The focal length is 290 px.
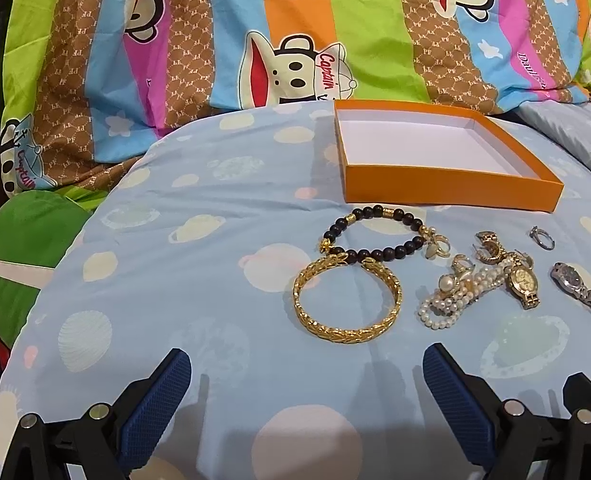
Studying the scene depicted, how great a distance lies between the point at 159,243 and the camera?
0.699 ft

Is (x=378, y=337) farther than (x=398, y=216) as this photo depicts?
No

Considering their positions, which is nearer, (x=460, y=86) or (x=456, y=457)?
(x=456, y=457)

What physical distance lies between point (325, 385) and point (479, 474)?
0.285 ft

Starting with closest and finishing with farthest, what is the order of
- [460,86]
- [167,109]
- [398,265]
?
[398,265] → [460,86] → [167,109]

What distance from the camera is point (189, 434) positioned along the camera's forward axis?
0.353ft

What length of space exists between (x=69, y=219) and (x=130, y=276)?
13.04 inches

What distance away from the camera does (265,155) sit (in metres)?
0.307

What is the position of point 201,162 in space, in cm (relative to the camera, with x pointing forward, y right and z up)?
(31.3, -10.6, 8.9)

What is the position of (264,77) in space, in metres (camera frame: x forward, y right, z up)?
(0.483, -0.059, 0.302)

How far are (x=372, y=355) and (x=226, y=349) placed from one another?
7.5 cm

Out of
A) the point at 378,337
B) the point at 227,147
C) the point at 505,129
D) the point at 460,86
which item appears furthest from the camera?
the point at 460,86

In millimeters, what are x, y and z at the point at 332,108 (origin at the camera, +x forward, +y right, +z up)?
(413, 54, 200)

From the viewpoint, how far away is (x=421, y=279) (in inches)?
6.44

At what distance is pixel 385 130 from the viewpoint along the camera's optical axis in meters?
0.337

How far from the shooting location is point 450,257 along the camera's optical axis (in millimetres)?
173

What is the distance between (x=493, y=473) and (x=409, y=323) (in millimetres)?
106

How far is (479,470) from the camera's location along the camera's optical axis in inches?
3.07

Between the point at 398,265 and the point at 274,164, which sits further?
the point at 274,164

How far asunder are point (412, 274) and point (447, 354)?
79 millimetres

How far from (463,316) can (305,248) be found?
0.108 metres

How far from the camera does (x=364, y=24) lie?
45.2 centimetres

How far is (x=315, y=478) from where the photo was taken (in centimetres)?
9.1
